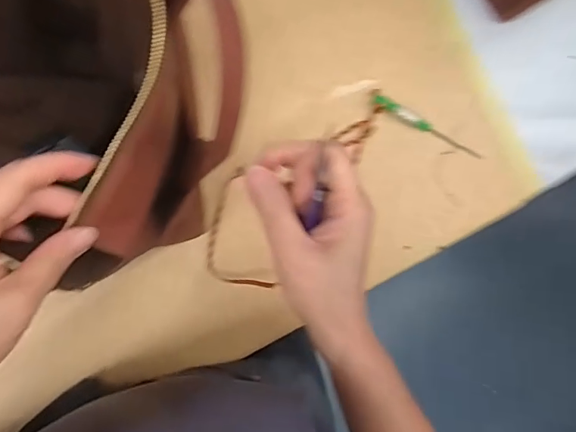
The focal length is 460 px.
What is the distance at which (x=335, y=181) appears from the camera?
0.268m

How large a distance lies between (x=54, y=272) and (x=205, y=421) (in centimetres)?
12.4

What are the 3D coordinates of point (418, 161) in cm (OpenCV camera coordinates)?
(13.7, -5.7, 48.2)

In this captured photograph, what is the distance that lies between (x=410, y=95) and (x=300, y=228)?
0.901 feet

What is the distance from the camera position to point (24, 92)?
0.343 metres

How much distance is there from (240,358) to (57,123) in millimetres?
281

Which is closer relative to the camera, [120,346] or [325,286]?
[325,286]

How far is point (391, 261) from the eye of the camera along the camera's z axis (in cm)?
48.8

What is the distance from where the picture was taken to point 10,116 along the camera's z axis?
340 millimetres

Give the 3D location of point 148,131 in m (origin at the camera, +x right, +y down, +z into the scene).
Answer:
(-0.085, -0.052, 0.279)

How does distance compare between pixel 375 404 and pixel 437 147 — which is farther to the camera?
pixel 437 147

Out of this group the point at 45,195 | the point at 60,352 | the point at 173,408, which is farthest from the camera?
the point at 60,352

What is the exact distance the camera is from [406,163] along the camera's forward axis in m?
0.485

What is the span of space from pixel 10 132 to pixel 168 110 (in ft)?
0.475

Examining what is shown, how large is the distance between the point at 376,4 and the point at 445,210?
0.231 m

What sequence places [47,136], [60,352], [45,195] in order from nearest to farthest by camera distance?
1. [45,195]
2. [47,136]
3. [60,352]

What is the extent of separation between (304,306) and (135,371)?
267 millimetres

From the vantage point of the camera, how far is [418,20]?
1.538 feet

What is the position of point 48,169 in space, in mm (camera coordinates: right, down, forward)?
(-132, -26, 252)

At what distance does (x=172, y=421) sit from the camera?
0.924 ft

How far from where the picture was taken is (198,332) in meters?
0.468

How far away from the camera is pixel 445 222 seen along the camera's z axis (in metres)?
0.484

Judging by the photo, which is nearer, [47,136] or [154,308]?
[47,136]
